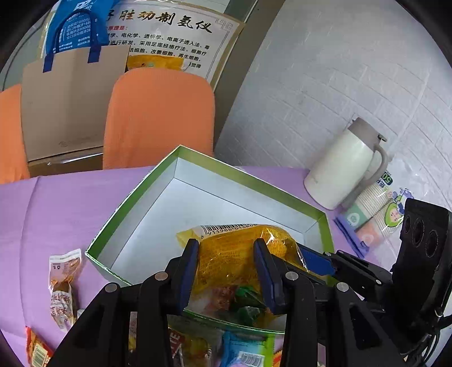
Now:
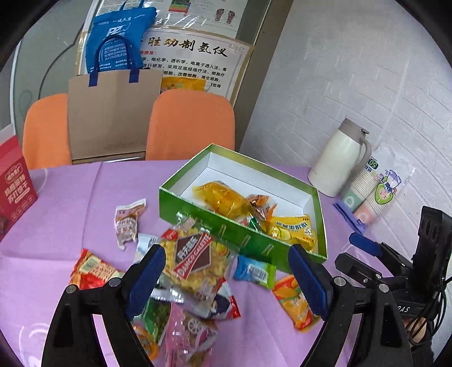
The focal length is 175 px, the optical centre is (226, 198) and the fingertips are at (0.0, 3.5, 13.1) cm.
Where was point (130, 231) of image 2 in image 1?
[65, 316]
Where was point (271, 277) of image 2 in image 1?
[269, 357]
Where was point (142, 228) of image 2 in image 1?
[82, 296]
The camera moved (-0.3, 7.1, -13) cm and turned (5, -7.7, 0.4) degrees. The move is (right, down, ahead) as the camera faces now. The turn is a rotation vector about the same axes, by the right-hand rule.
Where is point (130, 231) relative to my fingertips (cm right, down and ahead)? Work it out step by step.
In image 1: (65, 316)
Lens distortion: too large to triangulate
Depth ≈ 22.2 cm
Right of the camera ≈ -13.9 cm
Down from the camera ≈ 4.9 cm
From the fingertips = (right, down, depth) - fingertips = (-13.9, 4.9, 22.2) - (0.0, 3.5, 13.1) = (-13.9, 1.4, 9.1) cm
Would the fingertips close on that exact spot? no
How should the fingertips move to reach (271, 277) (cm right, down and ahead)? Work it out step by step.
In image 1: (269, 357)
Lens distortion: too large to triangulate
Depth ≈ 23.7 cm
Right of the camera ≈ 6.7 cm
Down from the camera ≈ 11.9 cm
From the fingertips = (right, down, depth) - fingertips = (6.7, 11.9, 23.7) - (0.0, 3.5, 13.1) = (6.7, 8.4, 10.6) cm
Would the fingertips close on that exact spot? no
